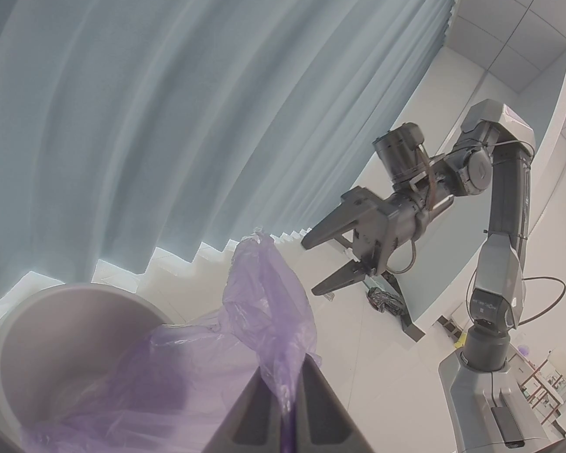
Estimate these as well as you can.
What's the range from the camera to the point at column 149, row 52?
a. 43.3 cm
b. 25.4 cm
b. 25.4 cm
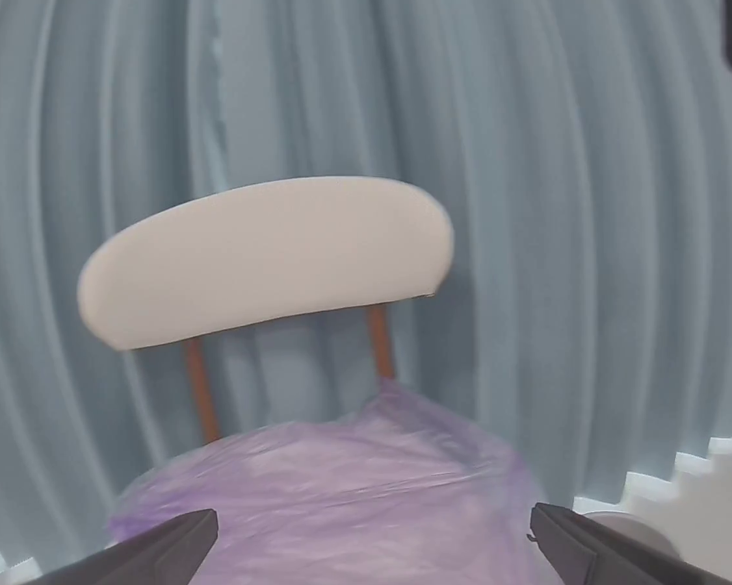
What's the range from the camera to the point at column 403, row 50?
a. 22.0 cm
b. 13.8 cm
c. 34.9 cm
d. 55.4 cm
d. 55.4 cm
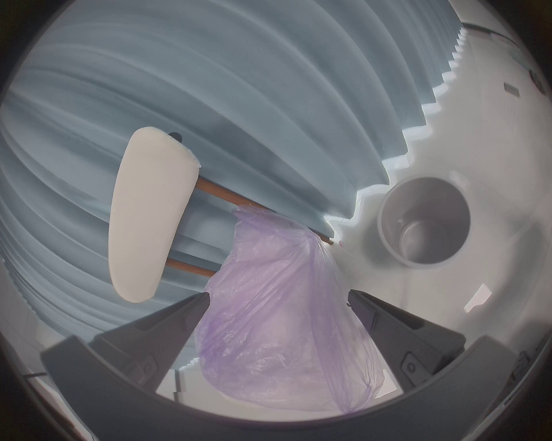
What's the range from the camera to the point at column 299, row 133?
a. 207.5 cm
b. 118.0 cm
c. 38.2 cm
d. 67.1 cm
c. 38.2 cm
